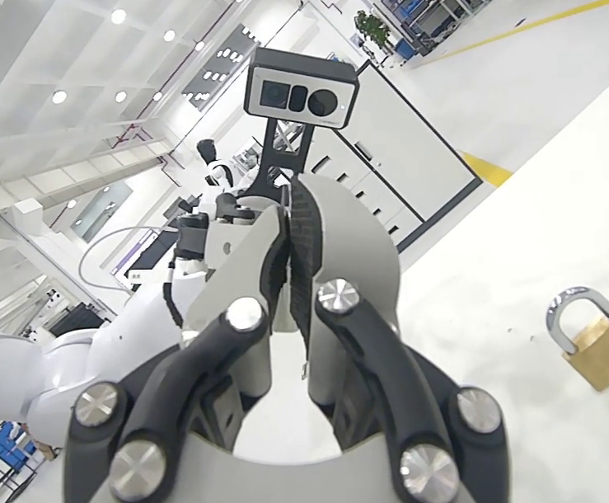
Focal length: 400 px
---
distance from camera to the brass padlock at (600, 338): 0.24 m
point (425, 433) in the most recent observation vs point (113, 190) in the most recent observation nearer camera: point (425, 433) in the most recent observation
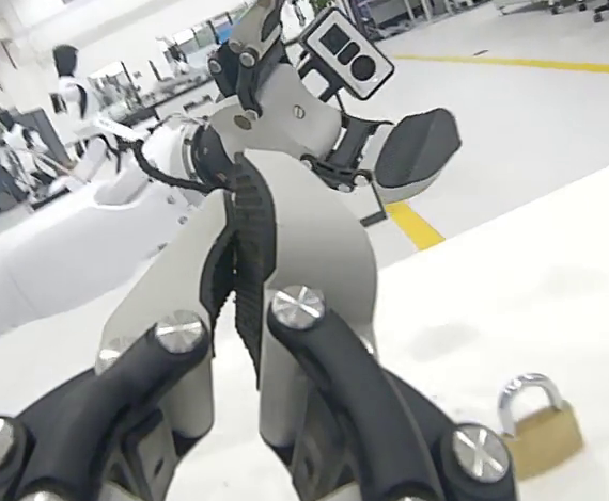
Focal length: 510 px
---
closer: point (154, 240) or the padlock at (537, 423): the padlock at (537, 423)
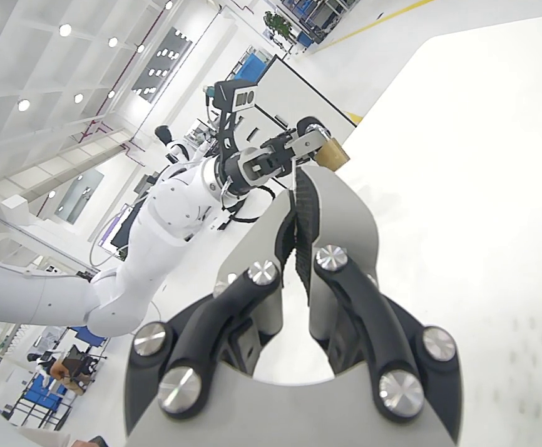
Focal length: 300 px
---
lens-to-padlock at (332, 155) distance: 0.36 m
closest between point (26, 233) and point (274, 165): point (274, 165)
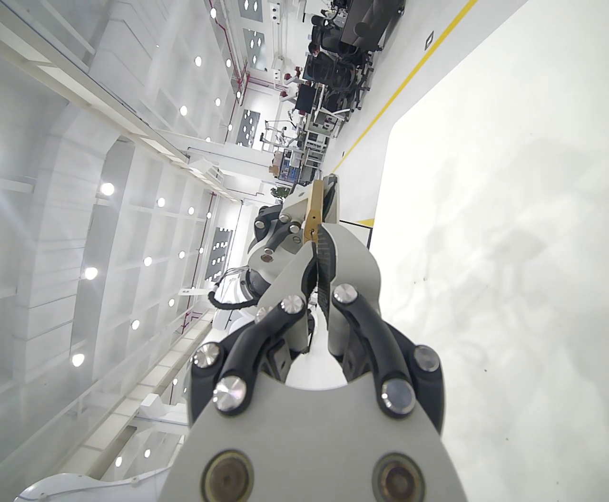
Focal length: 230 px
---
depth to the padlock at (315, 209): 0.16 m
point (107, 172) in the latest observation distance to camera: 3.00 m
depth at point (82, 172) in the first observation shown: 5.40 m
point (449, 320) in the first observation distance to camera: 0.40 m
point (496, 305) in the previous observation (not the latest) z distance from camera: 0.22 m
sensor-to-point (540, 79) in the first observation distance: 2.49 m
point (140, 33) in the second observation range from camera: 5.51 m
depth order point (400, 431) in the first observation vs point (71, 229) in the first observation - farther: point (71, 229) in the first observation
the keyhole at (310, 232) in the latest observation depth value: 0.16 m
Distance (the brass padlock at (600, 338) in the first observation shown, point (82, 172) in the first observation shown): 6.29 m
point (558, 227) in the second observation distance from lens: 0.54 m
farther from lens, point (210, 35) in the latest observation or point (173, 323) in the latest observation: point (173, 323) in the latest observation
